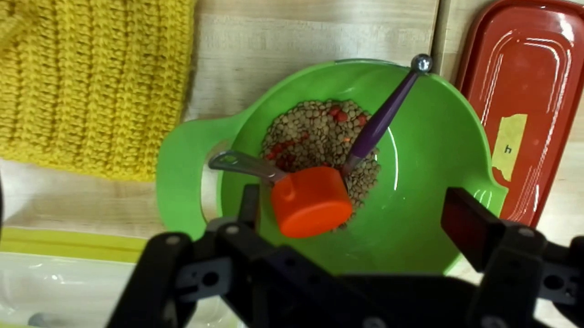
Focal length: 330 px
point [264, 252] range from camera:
9.6 centimeters
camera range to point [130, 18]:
23.9 centimeters
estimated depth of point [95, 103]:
24.8 centimeters
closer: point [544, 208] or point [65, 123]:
point [65, 123]
